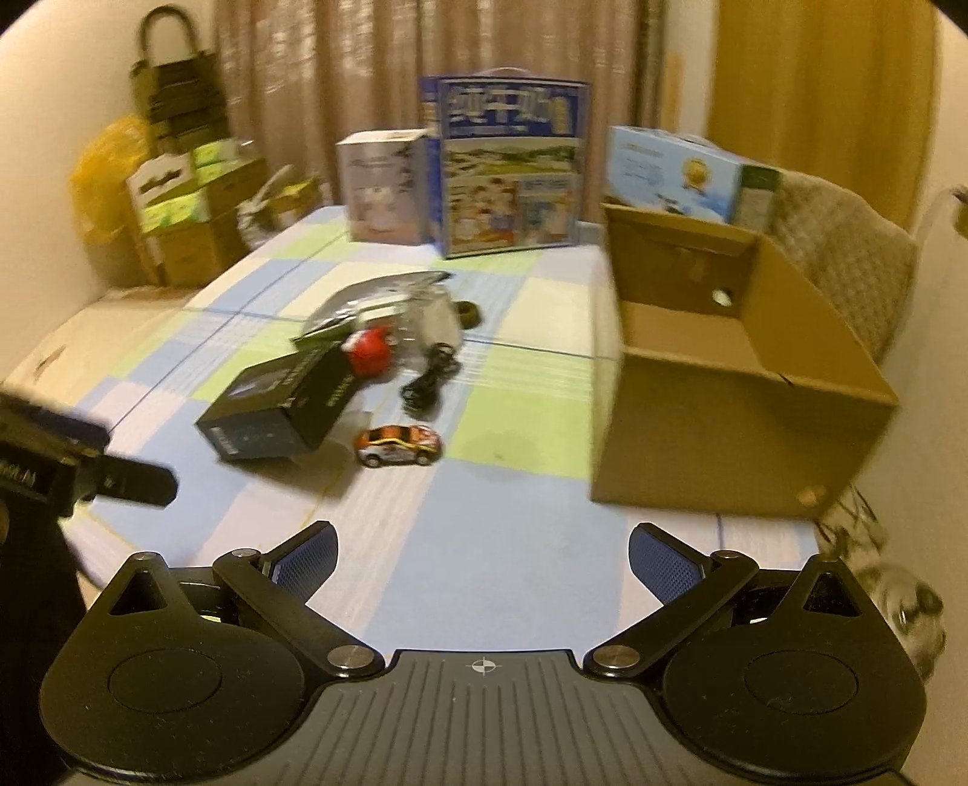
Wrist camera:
If the little red toy car at (381, 446) were picked up and set down at the blue milk carton box at (660, 170), it would have traveled across the image to the right.
The horizontal direction the little red toy car at (381, 446) must move in the image to reach the cardboard box at (737, 396) is right.
Toward the cardboard box at (737, 396), the blue milk carton box at (660, 170) must move in the image in this vertical direction: down.
the depth move for the cardboard box at (737, 396) to reach the blue milk carton box at (660, 170), relative to the camera, is farther
Sliding the little red toy car at (381, 446) over to the blue milk carton box at (660, 170) would move it in the image in this vertical direction: up.
the little red toy car at (381, 446) is the destination; in depth from the camera, the blue milk carton box at (660, 170) goes closer
